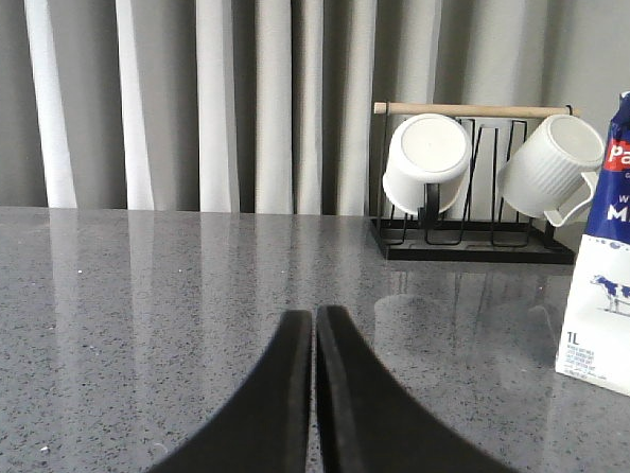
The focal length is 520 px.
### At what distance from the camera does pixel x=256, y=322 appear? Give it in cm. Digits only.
45.2

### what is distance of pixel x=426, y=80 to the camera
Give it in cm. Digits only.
73.8

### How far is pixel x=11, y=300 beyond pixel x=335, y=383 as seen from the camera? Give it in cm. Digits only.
39.6

